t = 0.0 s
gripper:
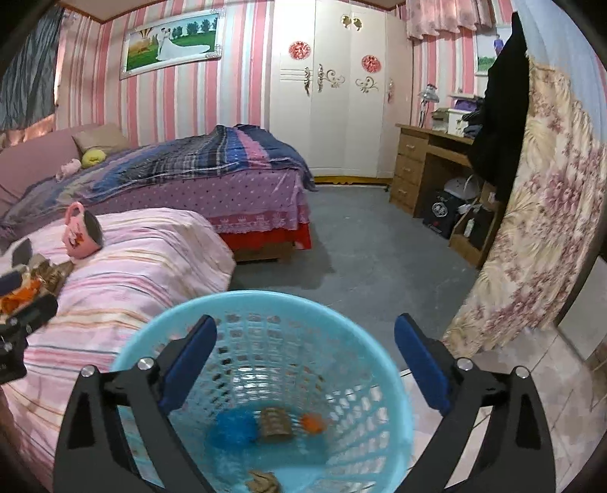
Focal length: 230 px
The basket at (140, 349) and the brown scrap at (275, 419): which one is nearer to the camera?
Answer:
The basket.
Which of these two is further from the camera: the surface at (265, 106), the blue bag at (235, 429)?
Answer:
The surface at (265, 106).
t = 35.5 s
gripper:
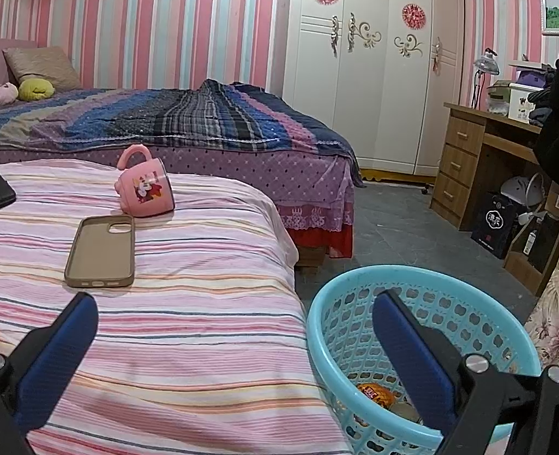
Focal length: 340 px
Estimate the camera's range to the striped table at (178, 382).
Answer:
About 0.7ft.
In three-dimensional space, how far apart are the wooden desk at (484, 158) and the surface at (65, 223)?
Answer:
About 6.8ft.
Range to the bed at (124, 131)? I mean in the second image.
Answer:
About 3.2ft.
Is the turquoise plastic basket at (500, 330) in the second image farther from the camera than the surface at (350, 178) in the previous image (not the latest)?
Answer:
No.
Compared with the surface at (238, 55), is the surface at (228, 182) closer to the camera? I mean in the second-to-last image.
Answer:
Yes.
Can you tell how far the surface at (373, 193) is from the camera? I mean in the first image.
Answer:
About 7.4ft.
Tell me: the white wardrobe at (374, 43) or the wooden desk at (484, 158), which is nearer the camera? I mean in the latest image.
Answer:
The wooden desk.
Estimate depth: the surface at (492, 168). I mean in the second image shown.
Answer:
About 5.7ft.
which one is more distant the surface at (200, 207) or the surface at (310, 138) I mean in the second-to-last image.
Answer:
The surface at (310, 138).
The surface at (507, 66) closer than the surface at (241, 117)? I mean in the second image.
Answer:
No.
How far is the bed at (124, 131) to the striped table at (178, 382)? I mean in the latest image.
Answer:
About 3.2ft.
